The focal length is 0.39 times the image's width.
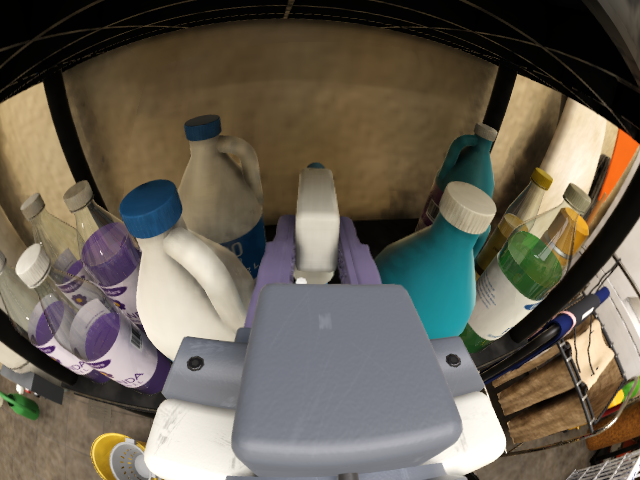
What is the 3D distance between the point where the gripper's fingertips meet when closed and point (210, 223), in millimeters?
166

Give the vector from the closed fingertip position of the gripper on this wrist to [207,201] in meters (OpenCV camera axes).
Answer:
(-0.126, -0.035, 0.100)

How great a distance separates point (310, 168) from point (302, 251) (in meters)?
0.073

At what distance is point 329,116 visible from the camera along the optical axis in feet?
1.391

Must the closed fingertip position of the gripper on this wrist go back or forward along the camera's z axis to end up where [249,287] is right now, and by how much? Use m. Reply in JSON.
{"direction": "forward", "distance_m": 0.048}

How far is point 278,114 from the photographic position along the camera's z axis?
0.407m

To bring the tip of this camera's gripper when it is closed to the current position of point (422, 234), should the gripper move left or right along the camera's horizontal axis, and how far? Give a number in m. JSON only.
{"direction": "right", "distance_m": 0.089}

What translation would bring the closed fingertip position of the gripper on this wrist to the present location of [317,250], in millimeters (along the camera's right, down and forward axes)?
(2, 14, -32)

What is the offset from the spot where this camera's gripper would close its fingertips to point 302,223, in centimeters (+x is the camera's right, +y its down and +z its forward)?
(-0.6, 0.0, -3.4)

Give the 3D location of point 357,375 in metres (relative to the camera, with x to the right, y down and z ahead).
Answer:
(0.005, 0.019, 0.032)

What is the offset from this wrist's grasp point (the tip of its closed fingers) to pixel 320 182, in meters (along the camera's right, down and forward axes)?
(0.003, -0.029, -0.006)

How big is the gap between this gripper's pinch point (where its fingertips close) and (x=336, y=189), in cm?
39.1

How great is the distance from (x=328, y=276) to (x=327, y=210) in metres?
0.058

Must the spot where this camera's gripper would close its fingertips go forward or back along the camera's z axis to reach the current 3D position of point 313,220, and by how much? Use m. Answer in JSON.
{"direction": "back", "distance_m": 0.034}

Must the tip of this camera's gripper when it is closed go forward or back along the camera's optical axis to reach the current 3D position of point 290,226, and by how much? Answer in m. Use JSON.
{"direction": "back", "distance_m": 0.021}

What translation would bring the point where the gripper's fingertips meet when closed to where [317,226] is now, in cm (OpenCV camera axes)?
(0.2, 0.2, -3.4)

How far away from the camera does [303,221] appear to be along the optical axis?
5.26 inches

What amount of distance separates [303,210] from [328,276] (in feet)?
0.200

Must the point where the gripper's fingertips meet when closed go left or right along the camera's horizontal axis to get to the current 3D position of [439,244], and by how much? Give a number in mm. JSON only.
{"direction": "right", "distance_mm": 95}

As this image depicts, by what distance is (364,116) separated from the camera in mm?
432
